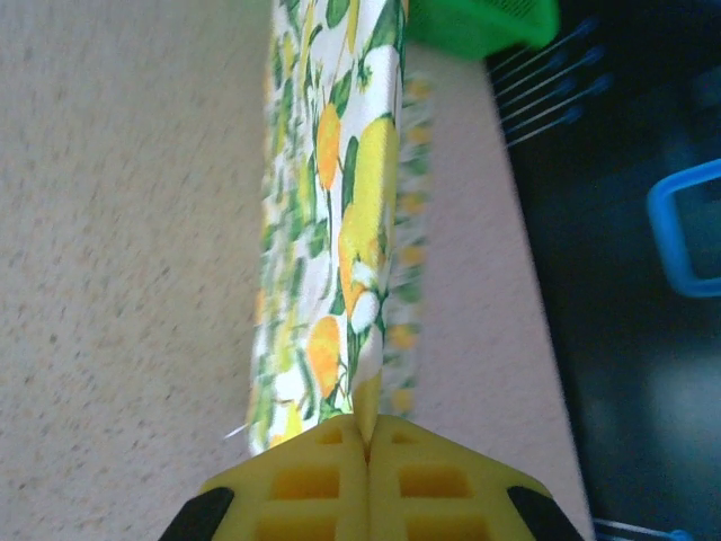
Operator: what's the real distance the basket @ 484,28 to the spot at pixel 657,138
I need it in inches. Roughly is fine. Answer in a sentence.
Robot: The real-world distance between the basket @ 484,28 and the spot at pixel 657,138 is approximately 9 inches.
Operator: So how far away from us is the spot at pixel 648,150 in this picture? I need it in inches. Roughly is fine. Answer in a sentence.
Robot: In camera coordinates, the spot at pixel 648,150 has a depth of 19 inches.
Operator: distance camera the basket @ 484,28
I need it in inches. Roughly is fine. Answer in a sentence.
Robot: The basket @ 484,28 is at a depth of 18 inches.
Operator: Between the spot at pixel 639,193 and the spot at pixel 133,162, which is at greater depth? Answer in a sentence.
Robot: Looking at the spot at pixel 639,193 and the spot at pixel 133,162, the one further back is the spot at pixel 639,193.
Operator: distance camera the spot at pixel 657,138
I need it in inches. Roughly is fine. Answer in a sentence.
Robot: The depth of the spot at pixel 657,138 is 19 inches.
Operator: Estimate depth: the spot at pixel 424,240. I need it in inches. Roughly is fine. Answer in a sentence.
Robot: The spot at pixel 424,240 has a depth from the camera of 18 inches.
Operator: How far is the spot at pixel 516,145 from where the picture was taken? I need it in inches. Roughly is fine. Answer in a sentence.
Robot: The distance from the camera to the spot at pixel 516,145 is 24 inches.
